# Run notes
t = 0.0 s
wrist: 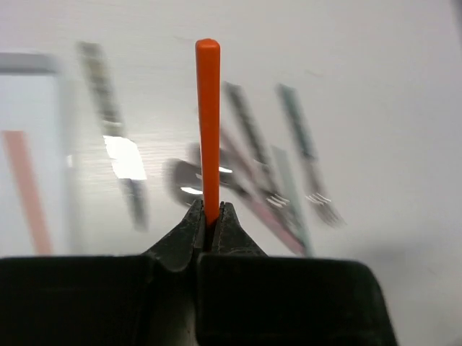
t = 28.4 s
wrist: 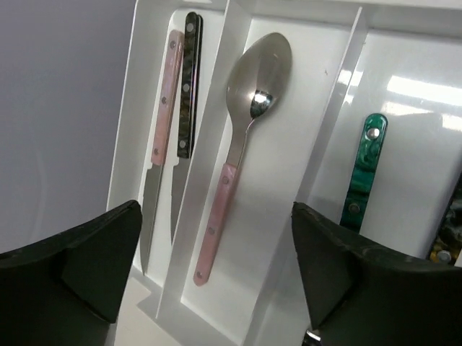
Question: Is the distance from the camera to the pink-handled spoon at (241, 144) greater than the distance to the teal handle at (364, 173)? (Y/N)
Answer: Y

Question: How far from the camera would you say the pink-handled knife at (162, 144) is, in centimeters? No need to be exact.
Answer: 26 cm

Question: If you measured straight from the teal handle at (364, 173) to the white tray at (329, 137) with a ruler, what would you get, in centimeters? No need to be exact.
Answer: 3 cm

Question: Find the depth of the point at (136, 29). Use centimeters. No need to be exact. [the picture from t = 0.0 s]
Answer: 36 cm

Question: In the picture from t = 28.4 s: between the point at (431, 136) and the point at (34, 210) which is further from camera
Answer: the point at (34, 210)

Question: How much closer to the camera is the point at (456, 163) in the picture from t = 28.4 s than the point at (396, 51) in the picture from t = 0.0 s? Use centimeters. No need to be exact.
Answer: 33 cm

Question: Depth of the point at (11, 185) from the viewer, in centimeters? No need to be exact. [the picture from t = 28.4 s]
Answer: 23 cm

